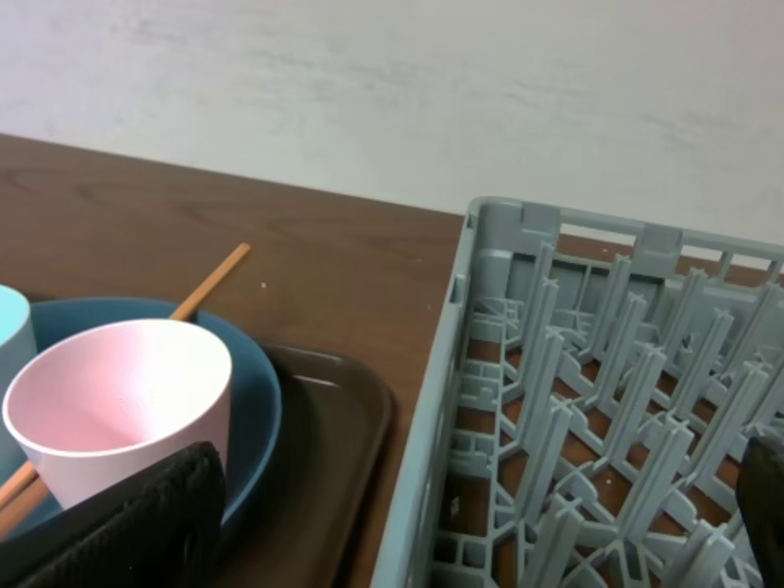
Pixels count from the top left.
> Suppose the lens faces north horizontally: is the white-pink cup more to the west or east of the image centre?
west
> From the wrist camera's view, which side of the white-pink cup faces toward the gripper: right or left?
right
